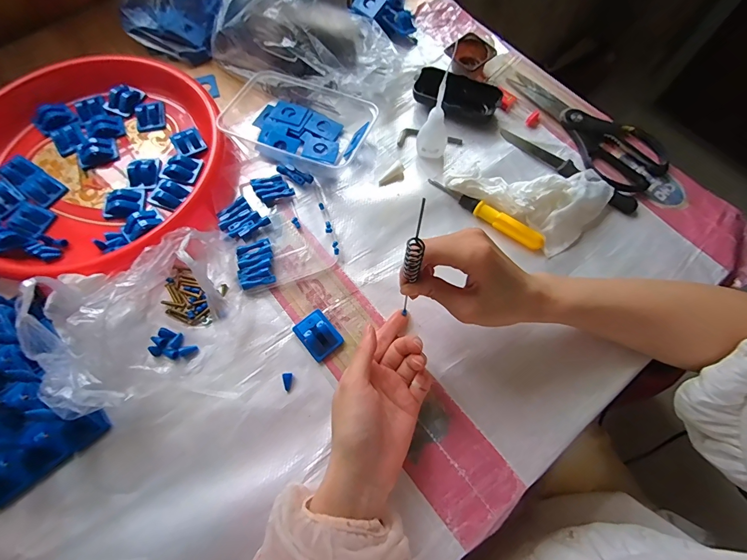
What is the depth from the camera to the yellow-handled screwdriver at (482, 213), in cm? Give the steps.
Opposite edges: (428, 179), (543, 246)
Actual span parallel to the image plane ≈ 15.0 cm
Span in pixels = √((543 − 428)² + (246 − 179)²) = 133 px
Focal length ≈ 370 px
Distance = focal length × actual span ÷ span in pixels = 370 × 15.0 ÷ 133 = 41.7 cm
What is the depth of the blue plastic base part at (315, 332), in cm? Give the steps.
Opposite edges: (304, 318), (332, 353)
Actual span parallel to the image plane ≈ 4.4 cm
Span in pixels = √((332 − 304)² + (353 − 318)²) = 45 px
Distance = focal length × actual span ÷ span in pixels = 370 × 4.4 ÷ 45 = 36.2 cm
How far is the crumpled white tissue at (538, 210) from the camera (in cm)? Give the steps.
Opposite edges: (450, 173), (563, 251)
Actual span parallel to the image plane ≈ 15.5 cm
Span in pixels = √((563 − 450)² + (251 − 173)²) = 137 px
Distance = focal length × actual span ÷ span in pixels = 370 × 15.5 ÷ 137 = 41.9 cm
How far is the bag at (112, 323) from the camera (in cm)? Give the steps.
Opposite edges: (21, 343), (235, 273)
Actual span parallel to the image plane ≈ 20.9 cm
Span in pixels = √((235 − 21)² + (343 − 273)²) = 225 px
Distance = focal length × actual span ÷ span in pixels = 370 × 20.9 ÷ 225 = 34.4 cm
